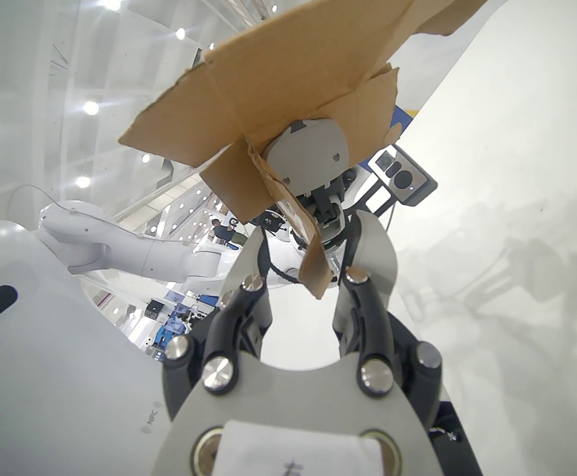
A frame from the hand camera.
the spot at x=529, y=198 camera distance: 24 cm
the spot at x=144, y=291 camera distance: 465 cm
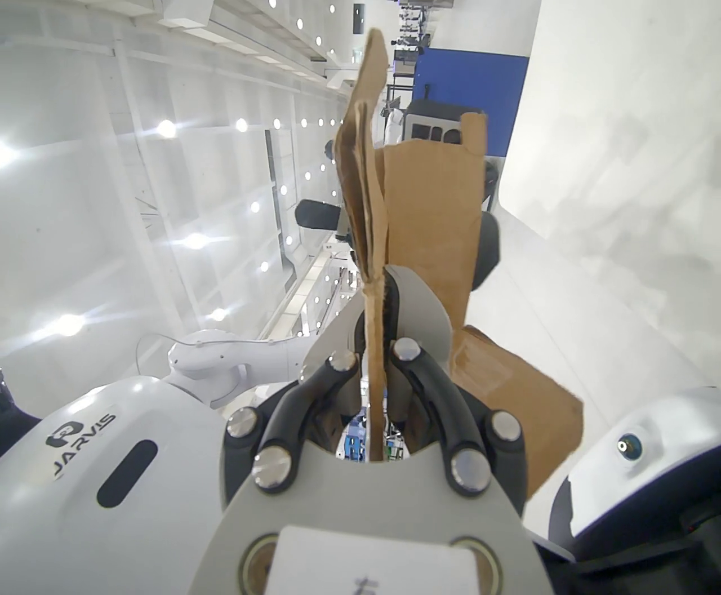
the spot at x=213, y=286 camera distance: 461 cm
the carton @ x=434, y=213 camera distance: 14 cm
